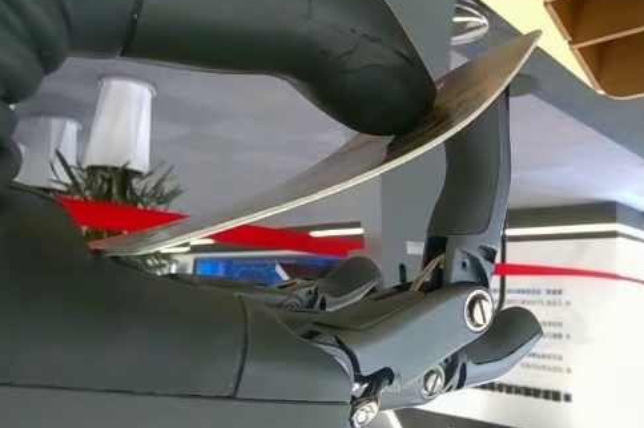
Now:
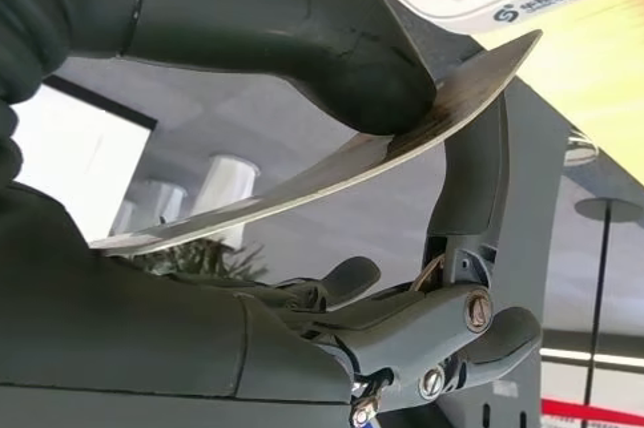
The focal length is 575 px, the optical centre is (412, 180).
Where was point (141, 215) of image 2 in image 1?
[35, 155]
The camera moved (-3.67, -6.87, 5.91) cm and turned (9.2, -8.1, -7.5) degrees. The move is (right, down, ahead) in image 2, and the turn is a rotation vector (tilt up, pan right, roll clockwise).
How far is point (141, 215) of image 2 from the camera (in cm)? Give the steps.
Match in image 1: (35, 155)
Lens distortion: small
With the camera's turn undone = (35, 155) rotated by (-9.2, 8.1, 7.5) degrees = (142, 206)
Disparity in y = 206 − 215 = -9 px, too small to triangulate
Depth by eye ≈ 357.0 cm
